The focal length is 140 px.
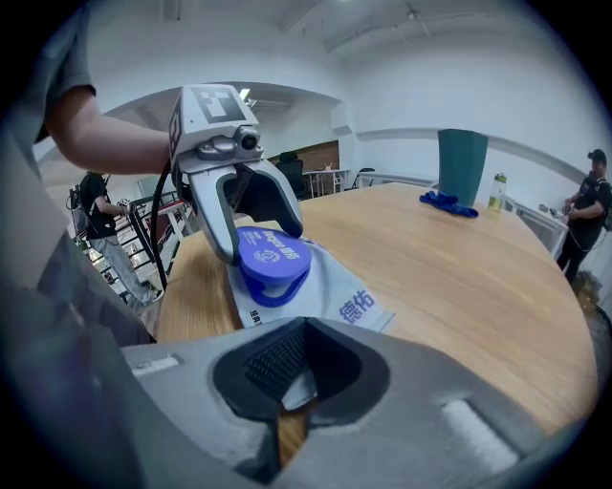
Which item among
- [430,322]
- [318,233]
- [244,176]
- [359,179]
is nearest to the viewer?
[430,322]

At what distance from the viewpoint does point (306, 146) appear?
339.3 centimetres

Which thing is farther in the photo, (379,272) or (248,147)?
(379,272)

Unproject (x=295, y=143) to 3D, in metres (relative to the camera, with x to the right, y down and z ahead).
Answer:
(-0.445, -2.947, 3.621)

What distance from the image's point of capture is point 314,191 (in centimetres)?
374.9

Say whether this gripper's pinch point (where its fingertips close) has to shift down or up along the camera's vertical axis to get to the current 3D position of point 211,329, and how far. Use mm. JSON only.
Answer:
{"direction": "down", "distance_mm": 29}

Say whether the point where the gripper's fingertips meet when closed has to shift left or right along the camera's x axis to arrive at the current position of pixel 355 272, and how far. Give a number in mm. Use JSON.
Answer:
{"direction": "right", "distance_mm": 62}

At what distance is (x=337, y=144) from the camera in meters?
2.763

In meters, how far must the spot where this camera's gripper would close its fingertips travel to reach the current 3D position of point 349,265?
0.101

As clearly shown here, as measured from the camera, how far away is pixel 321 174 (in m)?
3.311

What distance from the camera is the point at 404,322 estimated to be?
107mm

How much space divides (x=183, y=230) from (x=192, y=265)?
3960 millimetres

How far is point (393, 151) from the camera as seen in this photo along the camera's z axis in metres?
2.039

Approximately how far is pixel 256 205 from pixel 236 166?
62 mm

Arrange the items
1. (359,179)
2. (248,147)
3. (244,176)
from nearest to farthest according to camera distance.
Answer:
1. (248,147)
2. (244,176)
3. (359,179)

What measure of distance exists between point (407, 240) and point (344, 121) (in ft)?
9.886

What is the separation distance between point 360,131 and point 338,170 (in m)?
0.883

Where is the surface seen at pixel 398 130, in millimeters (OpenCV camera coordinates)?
(1441, -1904, 1767)

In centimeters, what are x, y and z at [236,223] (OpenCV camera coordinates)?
(-21.1, -6.6, 38.3)

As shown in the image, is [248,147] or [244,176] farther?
[244,176]

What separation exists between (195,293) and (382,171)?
3.042m

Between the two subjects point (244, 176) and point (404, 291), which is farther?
point (244, 176)

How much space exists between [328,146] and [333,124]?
24.67 inches

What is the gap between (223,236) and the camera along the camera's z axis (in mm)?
105

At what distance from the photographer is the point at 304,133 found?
3.219m

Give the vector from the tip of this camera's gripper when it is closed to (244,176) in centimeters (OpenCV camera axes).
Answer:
(-7.5, -14.0, 5.3)

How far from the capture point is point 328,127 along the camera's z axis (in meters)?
2.673
